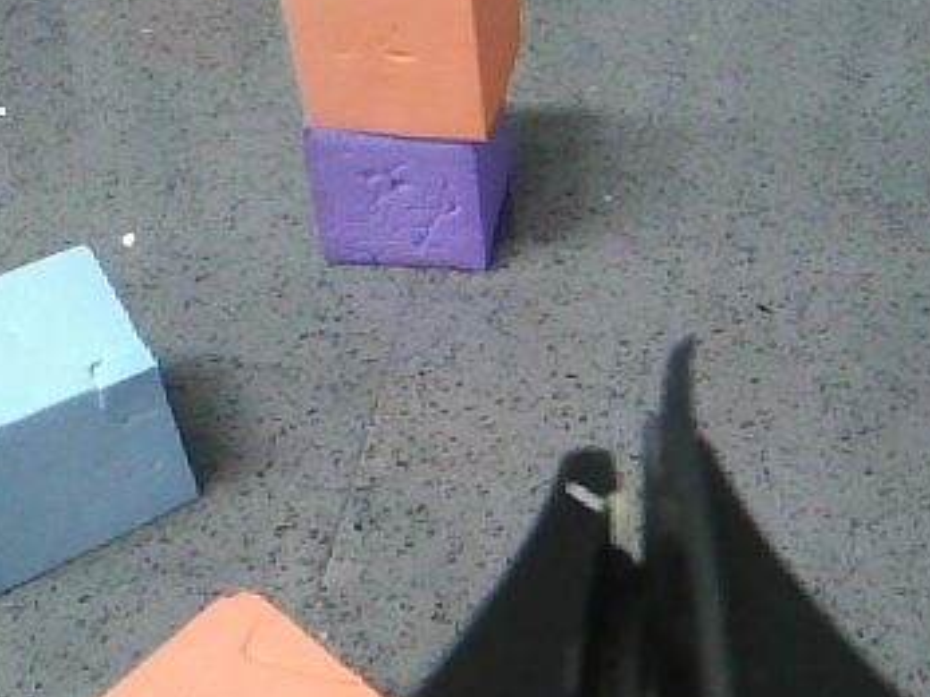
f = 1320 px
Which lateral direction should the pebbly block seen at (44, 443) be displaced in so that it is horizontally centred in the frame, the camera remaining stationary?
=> right
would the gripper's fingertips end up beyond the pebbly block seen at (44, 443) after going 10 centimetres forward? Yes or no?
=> no
